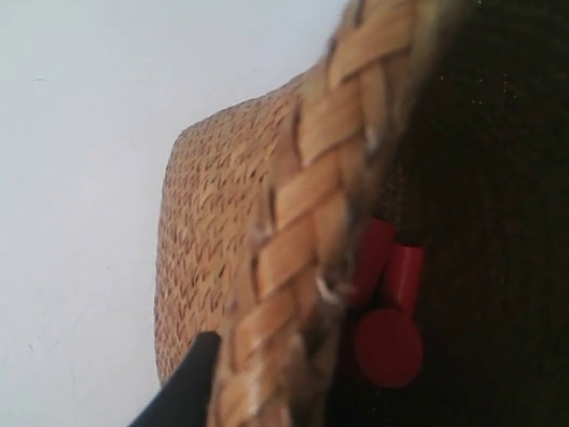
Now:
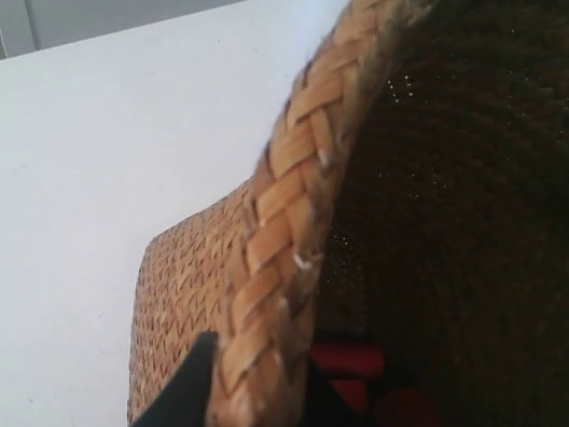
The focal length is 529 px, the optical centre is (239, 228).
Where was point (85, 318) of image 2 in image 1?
[101, 260]
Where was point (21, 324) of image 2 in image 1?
[33, 255]
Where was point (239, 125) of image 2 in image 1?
[286, 60]
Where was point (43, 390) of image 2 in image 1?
[53, 331]
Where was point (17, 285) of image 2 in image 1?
[32, 211]
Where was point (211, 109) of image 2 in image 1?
[258, 34]
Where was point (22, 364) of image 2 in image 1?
[32, 300]
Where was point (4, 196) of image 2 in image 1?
[23, 104]
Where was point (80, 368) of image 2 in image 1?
[91, 312]
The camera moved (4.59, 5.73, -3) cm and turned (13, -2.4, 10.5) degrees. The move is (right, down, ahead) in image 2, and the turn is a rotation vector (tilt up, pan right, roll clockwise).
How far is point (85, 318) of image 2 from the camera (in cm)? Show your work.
Same point in image 1: (101, 260)
Lens distortion: small
With the camera's turn undone = (101, 260) rotated by (-13, 2.4, -10.5) degrees = (138, 407)
Parallax in y = 407 - 318 = 89 px
Pixels from centre = 407 - 228 = 179 px
Depth = (focal length * move down - pixels from centre * move ahead) / parallax = (529 * 5.73 - 179 * (-3)) / 89 = (3031.17 - (-537)) / 89 = 3568.17 / 89 = 40.1 cm
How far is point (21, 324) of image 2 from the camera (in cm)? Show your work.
Same point in image 1: (33, 255)
Lens distortion: small
With the camera's turn undone = (33, 255) rotated by (-13, 2.4, -10.5) degrees = (69, 414)
Parallax in y = 414 - 324 = 90 px
Pixels from centre = 414 - 228 = 186 px
Depth = (focal length * move down - pixels from centre * move ahead) / parallax = (529 * 5.73 - 186 * (-3)) / 90 = (3031.17 - (-558)) / 90 = 3589.17 / 90 = 39.9 cm
